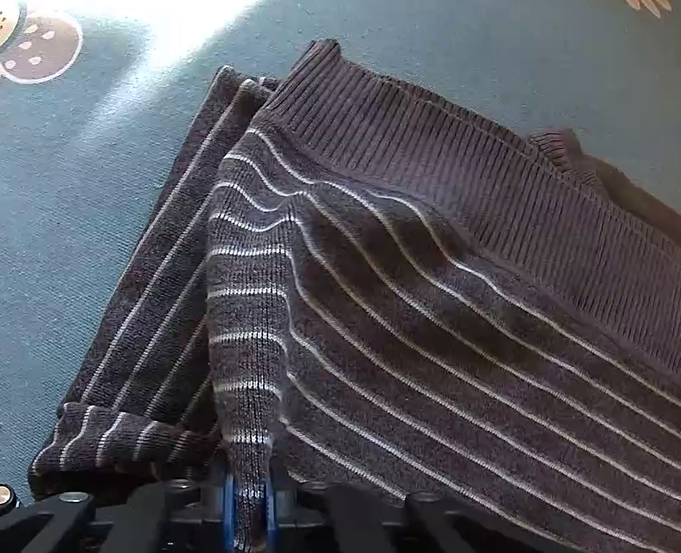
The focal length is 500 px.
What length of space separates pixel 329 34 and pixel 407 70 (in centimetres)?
4.7

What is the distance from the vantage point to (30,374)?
0.202 meters

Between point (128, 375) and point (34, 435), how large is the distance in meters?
0.065

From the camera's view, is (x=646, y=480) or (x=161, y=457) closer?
(x=161, y=457)

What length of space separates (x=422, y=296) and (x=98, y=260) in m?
0.151

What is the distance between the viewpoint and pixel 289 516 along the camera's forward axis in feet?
0.277

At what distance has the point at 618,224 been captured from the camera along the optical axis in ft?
0.748

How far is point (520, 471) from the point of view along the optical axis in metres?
0.201

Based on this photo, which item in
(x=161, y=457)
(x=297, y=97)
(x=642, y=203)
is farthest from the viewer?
(x=642, y=203)

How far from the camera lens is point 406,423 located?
20.2 centimetres

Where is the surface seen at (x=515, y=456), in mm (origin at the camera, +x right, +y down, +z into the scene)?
(81, 77, 203)

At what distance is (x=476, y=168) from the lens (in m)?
0.223

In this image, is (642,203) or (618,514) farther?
(642,203)

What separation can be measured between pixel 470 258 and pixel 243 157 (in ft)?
0.345

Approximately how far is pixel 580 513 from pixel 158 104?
29.4 cm

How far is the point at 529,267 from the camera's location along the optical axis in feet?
0.715

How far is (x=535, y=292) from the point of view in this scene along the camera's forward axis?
0.215 m

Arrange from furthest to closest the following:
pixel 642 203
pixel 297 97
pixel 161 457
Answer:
1. pixel 642 203
2. pixel 297 97
3. pixel 161 457

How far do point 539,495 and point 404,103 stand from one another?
18.5 centimetres

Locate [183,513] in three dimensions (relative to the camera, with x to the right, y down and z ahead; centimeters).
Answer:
(-3.0, 4.6, 8.4)

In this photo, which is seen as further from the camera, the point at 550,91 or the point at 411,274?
the point at 550,91

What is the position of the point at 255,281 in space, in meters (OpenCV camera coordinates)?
(-0.025, 0.001, 0.147)

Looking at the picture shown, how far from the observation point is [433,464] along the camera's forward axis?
19.8 cm
